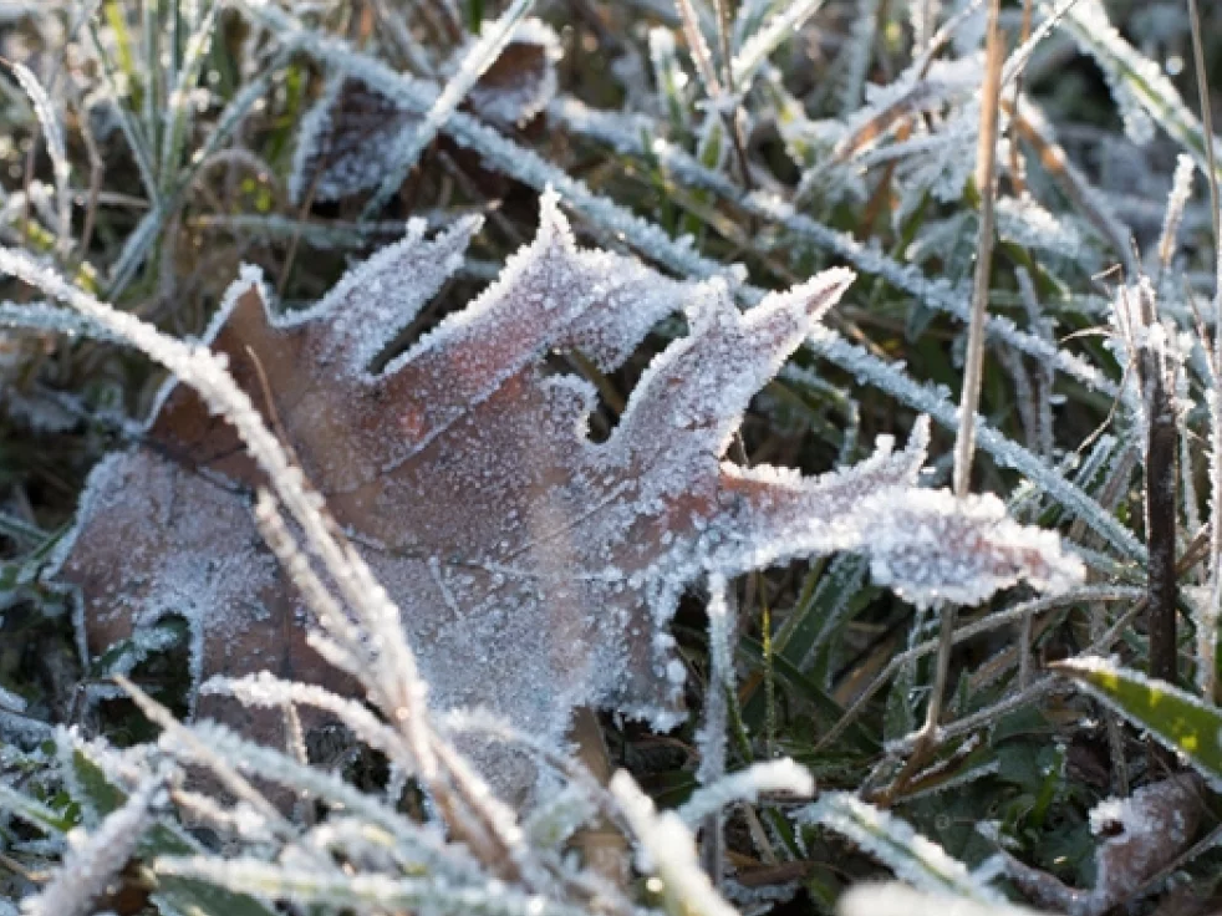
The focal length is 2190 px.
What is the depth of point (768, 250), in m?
0.289
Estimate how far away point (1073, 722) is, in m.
0.231
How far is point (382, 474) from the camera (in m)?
0.246
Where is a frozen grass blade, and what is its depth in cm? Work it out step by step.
Pixel: (899, 848)
Edge pixels: (814, 803), (998, 902)
Size in pixels = sqrt((998 - 814)**2 + (902 - 803)**2) = 209 px
True size ~ 2.0 cm
Depth = focal length * true size / size in pixels = 2190 * 2.0 / 209 = 21.0 cm
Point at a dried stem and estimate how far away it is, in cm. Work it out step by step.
Pixel: (1160, 497)
Edge pixels: (1141, 288), (1169, 681)
Size in pixels = sqrt((1169 - 1141)**2 + (681 - 288)**2) = 394 px
True size ~ 3.9 cm
Depth = focal length * true size / size in pixels = 2190 * 3.9 / 394 = 21.7 cm
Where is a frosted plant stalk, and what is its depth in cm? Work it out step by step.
Pixel: (690, 254)
Edge pixels: (249, 0), (1145, 553)
Size in pixels = sqrt((1145 - 249)**2 + (553 - 0)**2) = 1053 px
True size ~ 13.2 cm
Depth = focal length * true size / size in pixels = 2190 * 13.2 / 1053 = 27.5 cm
